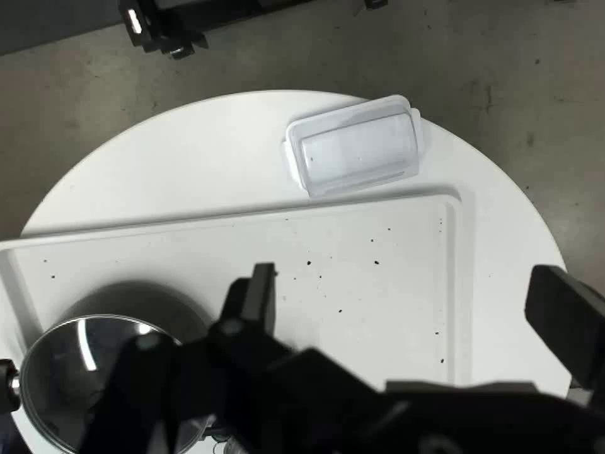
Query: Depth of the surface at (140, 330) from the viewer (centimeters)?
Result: Estimated at 68.0 cm.
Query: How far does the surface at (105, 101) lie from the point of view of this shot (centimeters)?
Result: The camera is 129.5 cm from the surface at (105, 101).
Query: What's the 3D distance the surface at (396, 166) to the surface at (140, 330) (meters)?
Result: It comes to 0.433 m.
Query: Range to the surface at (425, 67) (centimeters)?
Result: Close to 124.9 cm.
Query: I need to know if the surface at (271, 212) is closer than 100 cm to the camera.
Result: Yes
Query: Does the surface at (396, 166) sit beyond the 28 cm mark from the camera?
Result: Yes
